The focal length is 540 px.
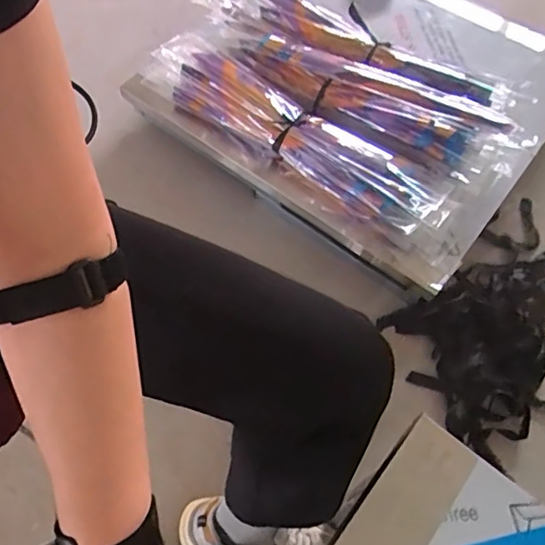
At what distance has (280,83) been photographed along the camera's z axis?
3.712ft

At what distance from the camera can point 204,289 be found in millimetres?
471

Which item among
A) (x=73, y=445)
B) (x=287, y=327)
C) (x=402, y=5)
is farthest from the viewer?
(x=402, y=5)

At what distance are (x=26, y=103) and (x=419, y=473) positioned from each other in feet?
1.355

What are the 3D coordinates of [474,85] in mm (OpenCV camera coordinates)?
(409, -383, 1125)

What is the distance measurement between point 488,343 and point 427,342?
10.1 centimetres

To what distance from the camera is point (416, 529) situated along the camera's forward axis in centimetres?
45.6

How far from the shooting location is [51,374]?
0.316 m

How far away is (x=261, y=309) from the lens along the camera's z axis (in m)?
0.475

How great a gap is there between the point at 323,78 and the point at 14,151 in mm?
937

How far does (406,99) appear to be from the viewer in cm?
105.1

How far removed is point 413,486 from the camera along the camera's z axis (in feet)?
1.528

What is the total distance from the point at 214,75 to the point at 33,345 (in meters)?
0.870

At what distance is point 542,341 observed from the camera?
0.986 meters

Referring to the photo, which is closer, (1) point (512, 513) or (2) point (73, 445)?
(2) point (73, 445)

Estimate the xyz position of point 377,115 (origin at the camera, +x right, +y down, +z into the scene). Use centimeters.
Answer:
(20.3, -30.7, 106.0)

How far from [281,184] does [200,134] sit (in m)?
0.196

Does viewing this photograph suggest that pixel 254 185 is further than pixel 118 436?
Yes

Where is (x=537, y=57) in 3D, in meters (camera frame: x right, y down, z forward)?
(0.627, -0.515, 1.326)

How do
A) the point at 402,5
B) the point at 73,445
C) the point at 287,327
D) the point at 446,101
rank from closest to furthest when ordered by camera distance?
1. the point at 73,445
2. the point at 287,327
3. the point at 446,101
4. the point at 402,5

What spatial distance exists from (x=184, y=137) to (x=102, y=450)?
877 mm

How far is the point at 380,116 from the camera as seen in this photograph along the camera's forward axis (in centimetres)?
105.7

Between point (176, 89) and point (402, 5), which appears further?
point (402, 5)
